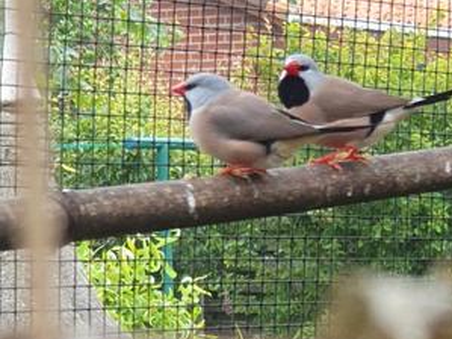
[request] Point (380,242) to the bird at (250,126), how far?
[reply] Approximately 0.22 meters.
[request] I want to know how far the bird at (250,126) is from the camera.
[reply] Approximately 1.28 meters.
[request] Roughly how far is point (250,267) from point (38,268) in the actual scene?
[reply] Approximately 0.83 meters.
